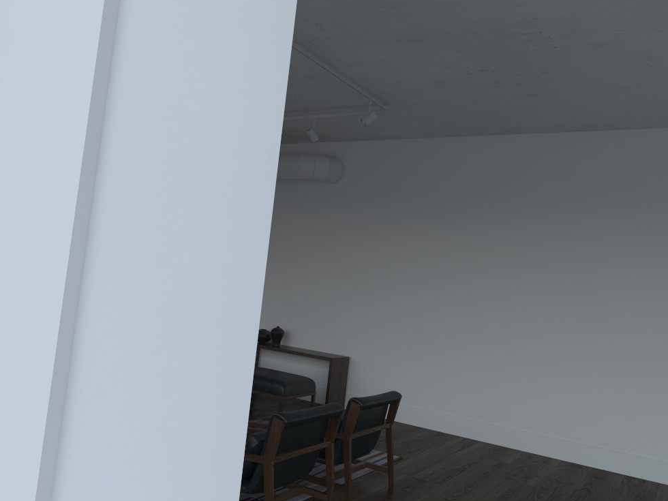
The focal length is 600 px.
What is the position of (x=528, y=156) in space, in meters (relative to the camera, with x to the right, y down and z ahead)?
(2.03, -0.98, 6.31)

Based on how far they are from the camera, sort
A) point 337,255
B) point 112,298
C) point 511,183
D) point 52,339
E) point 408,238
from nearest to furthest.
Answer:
1. point 112,298
2. point 52,339
3. point 511,183
4. point 408,238
5. point 337,255

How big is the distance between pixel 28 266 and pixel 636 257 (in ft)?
18.3

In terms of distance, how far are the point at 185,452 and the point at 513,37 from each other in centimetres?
395

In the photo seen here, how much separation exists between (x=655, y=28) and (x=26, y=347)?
13.0 feet

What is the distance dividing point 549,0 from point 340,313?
177 inches

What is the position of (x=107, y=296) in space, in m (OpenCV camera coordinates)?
(-0.28, 0.06, 0.74)

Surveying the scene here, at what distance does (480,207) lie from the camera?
21.4 ft

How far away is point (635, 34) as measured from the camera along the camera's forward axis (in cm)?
388

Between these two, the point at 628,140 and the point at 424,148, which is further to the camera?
the point at 424,148

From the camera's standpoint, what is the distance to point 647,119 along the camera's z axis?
5.49 meters

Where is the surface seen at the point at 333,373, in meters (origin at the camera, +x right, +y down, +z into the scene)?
(0.00, 1.39, 6.81)

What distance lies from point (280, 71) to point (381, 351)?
6.15m

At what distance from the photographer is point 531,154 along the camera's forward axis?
248 inches

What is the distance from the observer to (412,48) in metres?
4.48

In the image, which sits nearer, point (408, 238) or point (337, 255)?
point (408, 238)

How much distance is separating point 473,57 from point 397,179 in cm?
265

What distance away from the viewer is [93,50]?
1.32 m

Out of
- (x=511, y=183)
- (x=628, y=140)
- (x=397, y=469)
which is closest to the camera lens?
(x=397, y=469)

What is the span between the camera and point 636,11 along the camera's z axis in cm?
359

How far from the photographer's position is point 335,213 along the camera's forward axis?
7.47 metres

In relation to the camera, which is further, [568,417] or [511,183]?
[511,183]

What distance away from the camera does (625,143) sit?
19.1 ft
